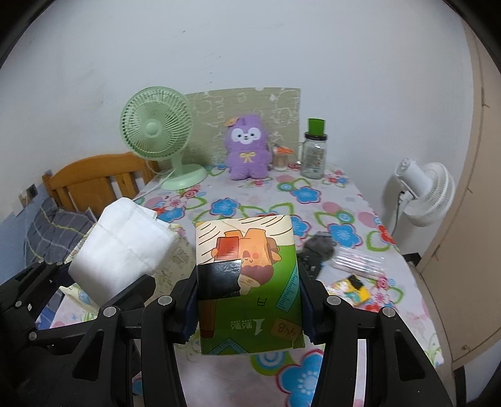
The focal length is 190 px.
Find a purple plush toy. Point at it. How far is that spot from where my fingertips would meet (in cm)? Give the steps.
Where the fingertips would meet: pixel (250, 267), depth ≈ 12.9 cm
Purple plush toy: pixel (249, 157), depth ≈ 56.9 cm
Ahead = object depth − fingertip depth = 56.9 − 12.9 = 44.0 cm
Right of the fingertips ≈ 0.1 cm
Down from the fingertips ≈ -20.9 cm
Straight-line distance = √(ahead² + right² + down²) = √(44.0² + 0.1² + (-20.9)²) = 48.7 cm
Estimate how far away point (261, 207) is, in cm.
47.4
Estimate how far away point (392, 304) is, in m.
0.23
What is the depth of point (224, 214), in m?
0.46
